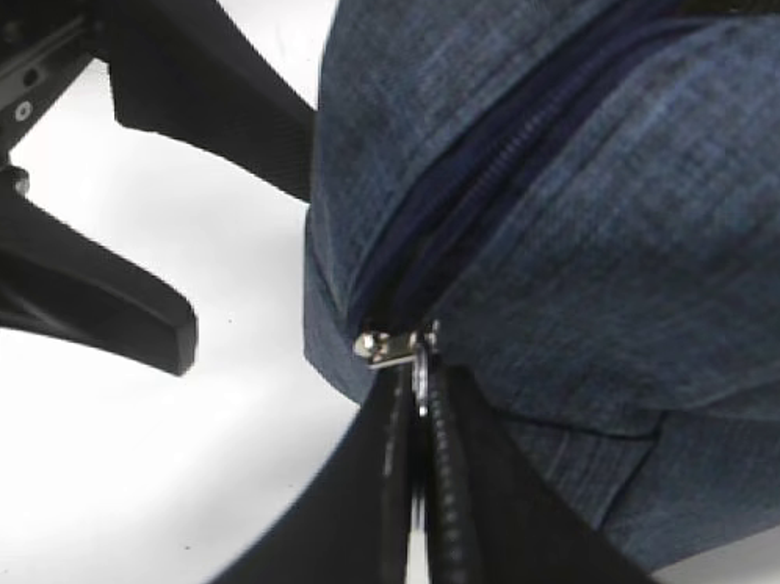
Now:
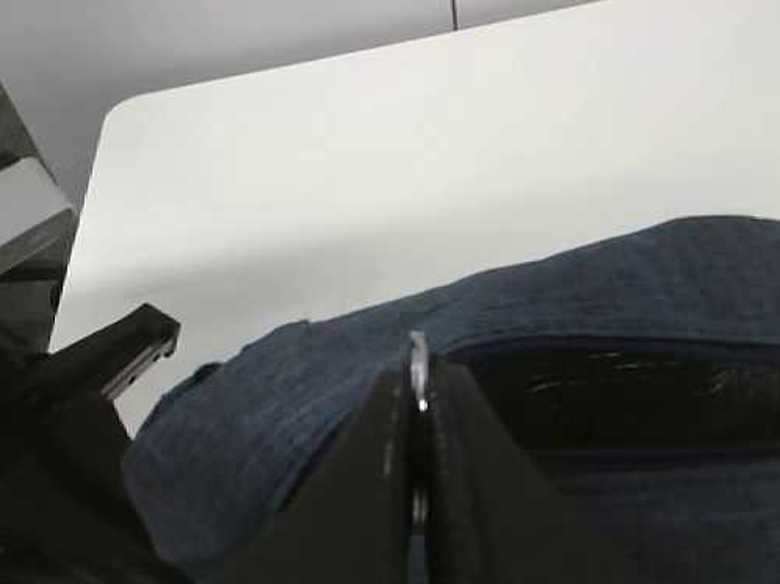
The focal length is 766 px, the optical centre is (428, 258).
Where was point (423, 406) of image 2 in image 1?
on the gripper
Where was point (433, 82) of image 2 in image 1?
out of view
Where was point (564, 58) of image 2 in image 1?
out of view
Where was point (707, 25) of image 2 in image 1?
out of view
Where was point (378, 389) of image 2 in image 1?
on the gripper
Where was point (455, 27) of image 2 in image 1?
out of view
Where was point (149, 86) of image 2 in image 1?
out of view
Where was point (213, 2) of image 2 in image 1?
out of view
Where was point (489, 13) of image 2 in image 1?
out of view
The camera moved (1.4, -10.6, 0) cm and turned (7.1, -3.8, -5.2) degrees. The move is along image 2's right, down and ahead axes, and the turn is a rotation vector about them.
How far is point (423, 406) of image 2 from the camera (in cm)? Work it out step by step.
Same point in image 1: it moves with the camera, so can't triangulate
Depth ≈ 10.4 cm
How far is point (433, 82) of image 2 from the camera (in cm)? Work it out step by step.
Same point in image 1: out of view, so can't triangulate
Depth ≈ 63.3 cm
